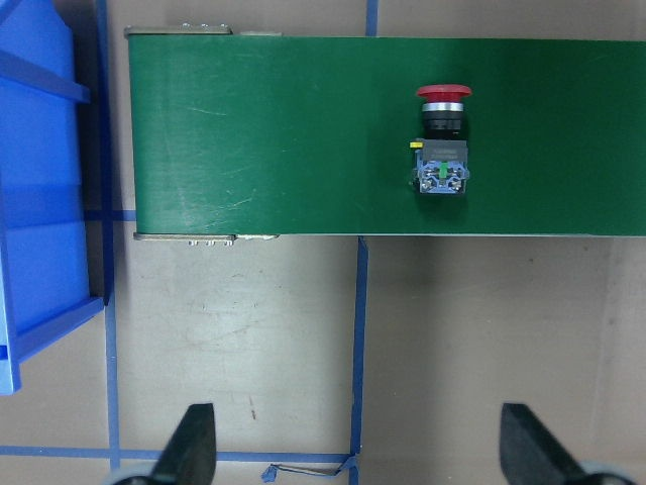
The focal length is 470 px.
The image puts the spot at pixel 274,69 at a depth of 0.356 m.
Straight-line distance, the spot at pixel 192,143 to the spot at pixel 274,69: 0.085 m.
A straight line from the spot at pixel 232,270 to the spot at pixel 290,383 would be 0.125 m long.
